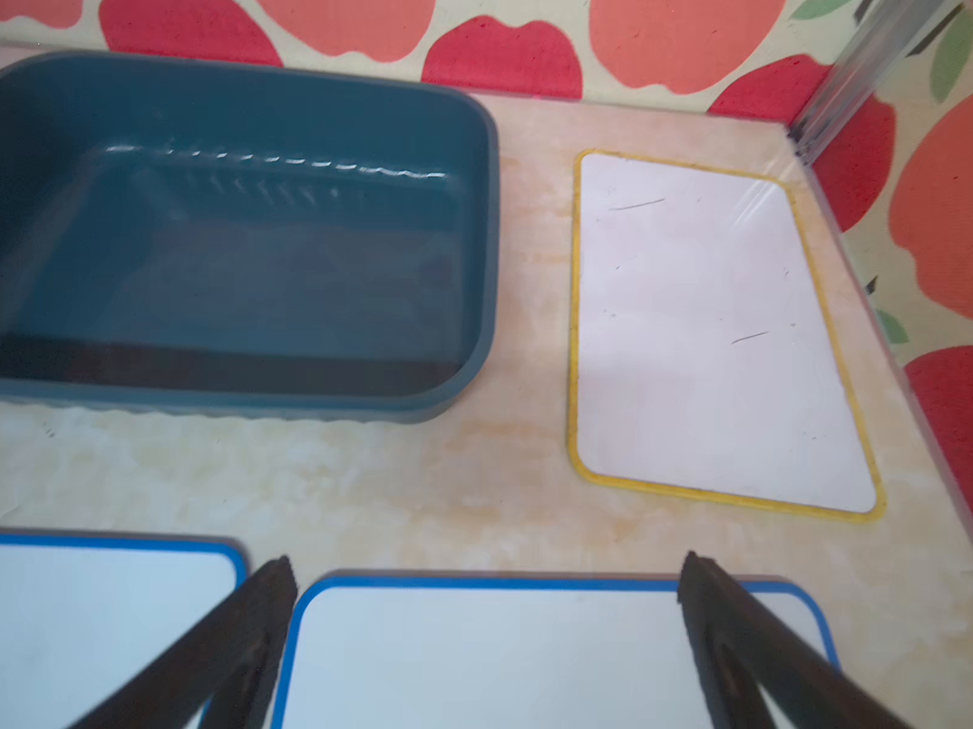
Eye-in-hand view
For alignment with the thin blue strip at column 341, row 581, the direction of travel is left.
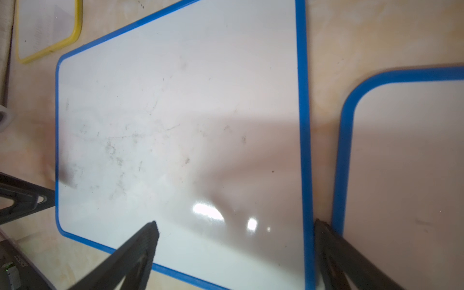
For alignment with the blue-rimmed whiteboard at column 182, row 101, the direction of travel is left.
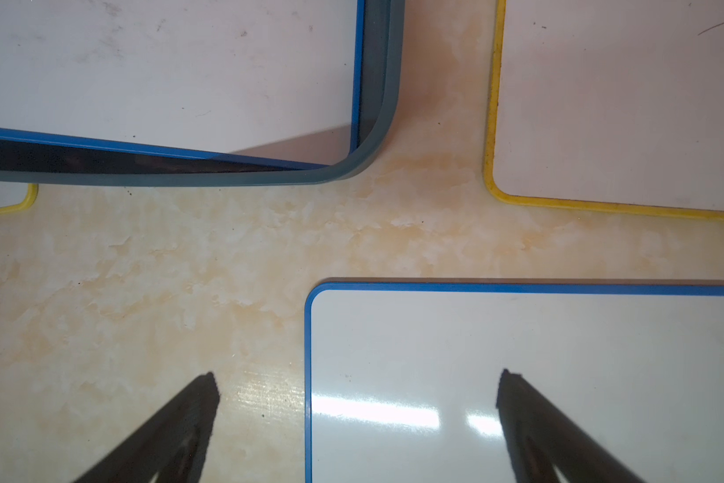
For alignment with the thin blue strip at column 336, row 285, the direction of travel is left.
